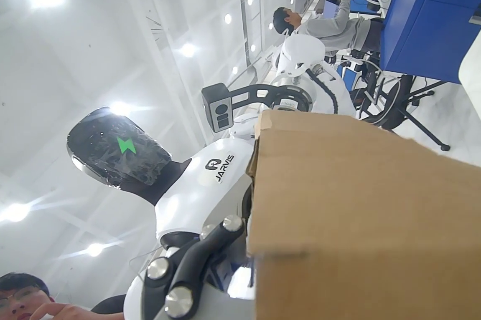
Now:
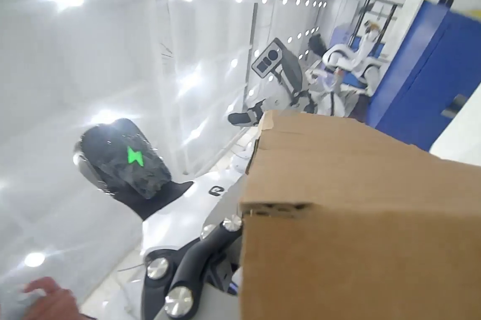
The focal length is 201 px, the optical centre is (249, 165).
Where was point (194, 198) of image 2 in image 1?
[194, 176]
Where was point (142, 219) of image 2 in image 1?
[153, 204]
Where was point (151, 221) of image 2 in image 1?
[160, 205]
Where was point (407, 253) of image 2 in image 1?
moved
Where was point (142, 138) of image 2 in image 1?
[132, 125]
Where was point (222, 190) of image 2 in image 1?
[218, 162]
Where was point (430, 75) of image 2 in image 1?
out of view
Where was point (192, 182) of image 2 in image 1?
[190, 159]
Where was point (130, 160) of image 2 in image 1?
[122, 150]
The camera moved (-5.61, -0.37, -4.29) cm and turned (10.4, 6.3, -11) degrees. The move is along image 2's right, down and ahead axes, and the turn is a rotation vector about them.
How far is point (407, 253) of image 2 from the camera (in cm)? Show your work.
In image 1: it moved, so can't triangulate
Depth: about 5.0 cm
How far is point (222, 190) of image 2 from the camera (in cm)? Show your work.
In image 1: (218, 162)
Lens distortion: small
With the camera's turn undone = (218, 162) rotated by (-10.4, -6.3, 11) degrees = (192, 191)
Parallax in x = 192 - 222 = -30 px
Pixels from centre = 192 - 249 = -57 px
Depth = (focal length * move right - pixels from centre * move ahead) / parallax = (201 * (-5.61) - (-57) * (-4.29)) / (-30) = (-1127.61 - 244.53) / (-30) = -1372.14 / (-30) = 45.7 cm
